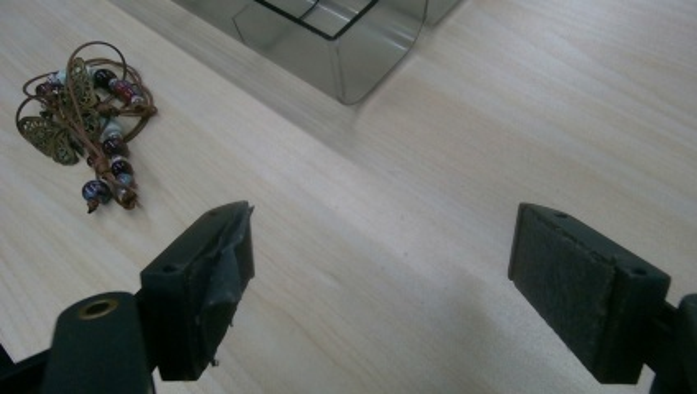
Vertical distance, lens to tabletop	13.2 centimetres
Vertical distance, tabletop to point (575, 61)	0.0 centimetres
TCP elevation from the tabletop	2.6 centimetres
